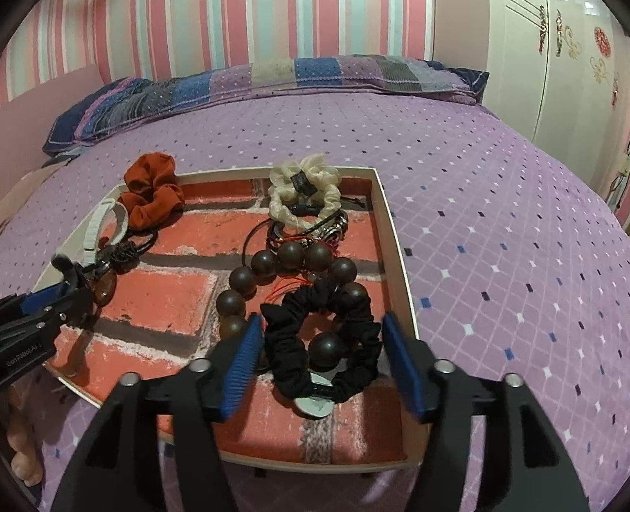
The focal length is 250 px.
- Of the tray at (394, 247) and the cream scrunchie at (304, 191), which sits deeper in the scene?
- the cream scrunchie
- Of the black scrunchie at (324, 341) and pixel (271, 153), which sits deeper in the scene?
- pixel (271, 153)
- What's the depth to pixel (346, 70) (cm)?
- about 74.2 cm
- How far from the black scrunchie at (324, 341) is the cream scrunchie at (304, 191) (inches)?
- about 5.7 in
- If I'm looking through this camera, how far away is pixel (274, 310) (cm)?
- about 11.8 cm
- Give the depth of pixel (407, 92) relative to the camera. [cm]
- about 77.4 cm
